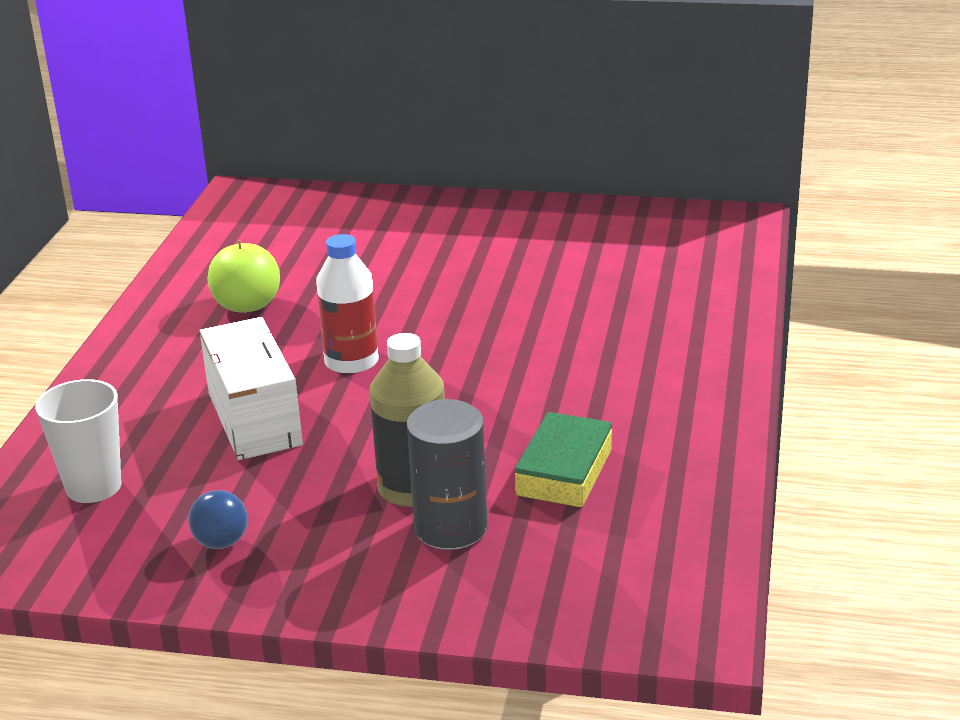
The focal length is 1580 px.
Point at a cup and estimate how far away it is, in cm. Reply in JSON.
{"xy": [83, 440], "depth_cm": 143.9}
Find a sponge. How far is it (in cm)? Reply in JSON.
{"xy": [563, 459], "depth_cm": 146.1}
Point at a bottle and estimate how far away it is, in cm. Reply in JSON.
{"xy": [346, 308], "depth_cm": 162.6}
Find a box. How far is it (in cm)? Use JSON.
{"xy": [251, 388], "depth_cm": 150.1}
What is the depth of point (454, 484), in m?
1.363
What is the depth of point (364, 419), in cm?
158.9
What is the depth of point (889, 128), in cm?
372.3
